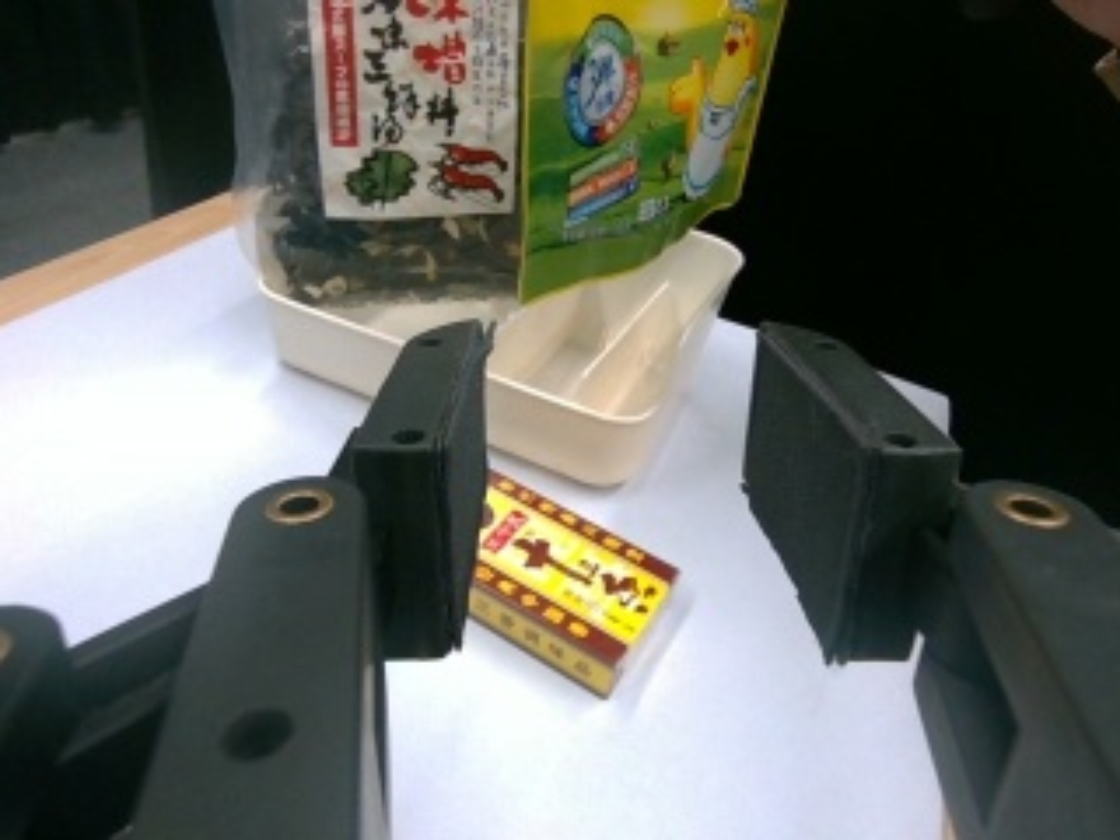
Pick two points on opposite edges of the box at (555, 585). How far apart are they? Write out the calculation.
Actual span ~ 6.0 cm
Edges: (522, 646), (589, 523)
Span in pixels = sqrt((589 - 522)**2 + (646 - 523)**2) = 140 px
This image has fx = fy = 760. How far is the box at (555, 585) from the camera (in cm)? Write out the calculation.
Depth = focal length * actual span / span in pixels = 760 * 6.0 / 140 = 32.6 cm
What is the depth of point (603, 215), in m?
0.29
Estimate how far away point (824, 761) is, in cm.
28.3
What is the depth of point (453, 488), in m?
0.09
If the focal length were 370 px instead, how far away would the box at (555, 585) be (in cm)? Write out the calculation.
Depth = focal length * actual span / span in pixels = 370 * 6.0 / 140 = 15.9 cm
